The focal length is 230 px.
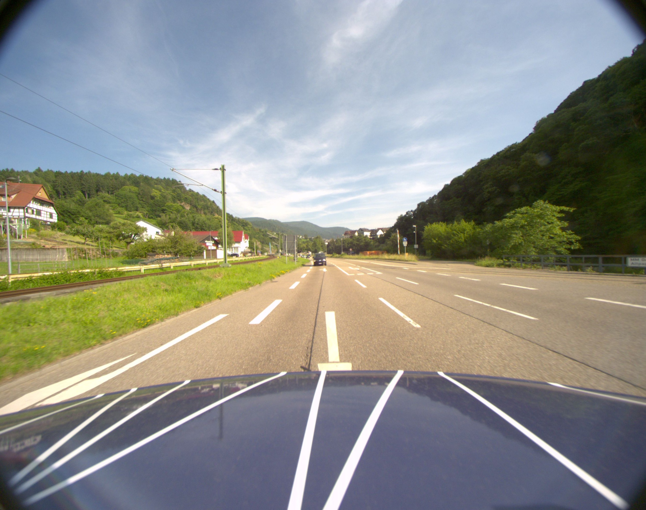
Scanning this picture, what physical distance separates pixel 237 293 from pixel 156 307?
3.91 m

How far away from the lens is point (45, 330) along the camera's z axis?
420cm

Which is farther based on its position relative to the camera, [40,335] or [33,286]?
[33,286]

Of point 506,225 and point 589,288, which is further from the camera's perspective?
point 506,225

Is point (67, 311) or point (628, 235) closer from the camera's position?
point (67, 311)

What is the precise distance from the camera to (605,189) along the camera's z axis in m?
70.8

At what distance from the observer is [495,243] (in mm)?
27192

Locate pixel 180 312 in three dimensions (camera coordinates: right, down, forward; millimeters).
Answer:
(-4164, 1589, 6583)

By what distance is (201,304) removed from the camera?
7.62m

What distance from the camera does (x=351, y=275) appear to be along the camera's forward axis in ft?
58.7

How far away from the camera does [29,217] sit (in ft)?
166

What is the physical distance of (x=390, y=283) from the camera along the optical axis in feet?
39.7

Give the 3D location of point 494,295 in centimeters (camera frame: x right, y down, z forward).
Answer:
(600, 134, 799)

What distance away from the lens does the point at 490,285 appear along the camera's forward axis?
10369mm

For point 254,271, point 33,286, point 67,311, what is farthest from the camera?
point 254,271

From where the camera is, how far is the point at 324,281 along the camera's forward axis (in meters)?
14.6

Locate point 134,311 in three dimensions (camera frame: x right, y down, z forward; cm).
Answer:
(-505, 144, 603)

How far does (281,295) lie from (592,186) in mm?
117231

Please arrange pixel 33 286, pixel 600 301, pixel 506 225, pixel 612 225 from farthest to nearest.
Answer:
pixel 612 225 → pixel 506 225 → pixel 33 286 → pixel 600 301

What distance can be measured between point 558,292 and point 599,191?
103m

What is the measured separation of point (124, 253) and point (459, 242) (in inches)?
2205

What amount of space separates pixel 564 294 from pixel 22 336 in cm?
1402

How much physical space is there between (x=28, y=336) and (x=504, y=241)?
35107 mm
